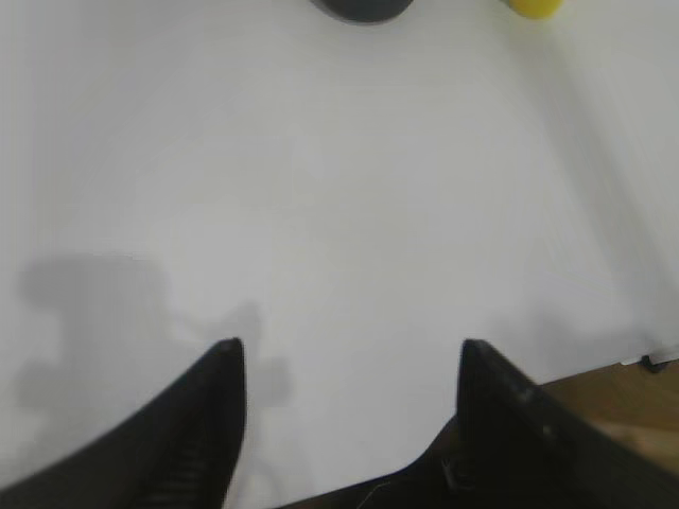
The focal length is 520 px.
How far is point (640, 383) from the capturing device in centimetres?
33.2

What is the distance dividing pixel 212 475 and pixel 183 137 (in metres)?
0.31

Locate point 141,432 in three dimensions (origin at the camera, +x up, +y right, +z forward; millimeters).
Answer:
(-30, -30, 80)

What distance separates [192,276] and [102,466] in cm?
26.7

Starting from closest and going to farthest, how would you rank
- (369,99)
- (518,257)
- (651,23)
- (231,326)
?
(231,326) < (518,257) < (369,99) < (651,23)

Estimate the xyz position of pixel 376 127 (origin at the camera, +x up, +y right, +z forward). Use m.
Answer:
(0.080, 0.027, 0.386)

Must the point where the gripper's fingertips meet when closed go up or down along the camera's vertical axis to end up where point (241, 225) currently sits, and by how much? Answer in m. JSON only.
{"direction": "up", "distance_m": 0.042}

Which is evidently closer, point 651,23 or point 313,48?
point 313,48

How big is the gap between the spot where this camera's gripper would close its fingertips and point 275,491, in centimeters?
20.4

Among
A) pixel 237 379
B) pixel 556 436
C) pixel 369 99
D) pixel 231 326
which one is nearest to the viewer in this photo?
pixel 556 436

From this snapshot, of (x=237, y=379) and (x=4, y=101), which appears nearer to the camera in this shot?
(x=237, y=379)

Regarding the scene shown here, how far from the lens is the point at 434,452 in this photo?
1.002ft

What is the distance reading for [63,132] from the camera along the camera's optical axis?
0.36 meters

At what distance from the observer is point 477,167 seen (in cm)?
38.1

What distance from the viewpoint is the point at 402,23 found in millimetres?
427

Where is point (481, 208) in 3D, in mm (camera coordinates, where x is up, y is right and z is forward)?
(19, 99, 368)

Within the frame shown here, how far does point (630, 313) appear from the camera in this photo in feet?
1.15

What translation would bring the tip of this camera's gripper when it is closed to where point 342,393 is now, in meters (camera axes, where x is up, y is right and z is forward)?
(-0.059, -0.001, 0.192)

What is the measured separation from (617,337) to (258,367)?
0.23 m

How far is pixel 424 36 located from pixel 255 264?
236 mm

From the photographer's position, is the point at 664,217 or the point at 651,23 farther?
the point at 651,23

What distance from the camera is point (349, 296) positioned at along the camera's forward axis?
0.34m

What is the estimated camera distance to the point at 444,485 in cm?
29.9

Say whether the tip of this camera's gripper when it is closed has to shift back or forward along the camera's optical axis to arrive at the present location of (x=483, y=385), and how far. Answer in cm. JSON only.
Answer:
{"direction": "back", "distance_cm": 1.9}

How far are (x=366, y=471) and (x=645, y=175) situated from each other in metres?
0.29

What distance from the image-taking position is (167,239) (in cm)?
33.8
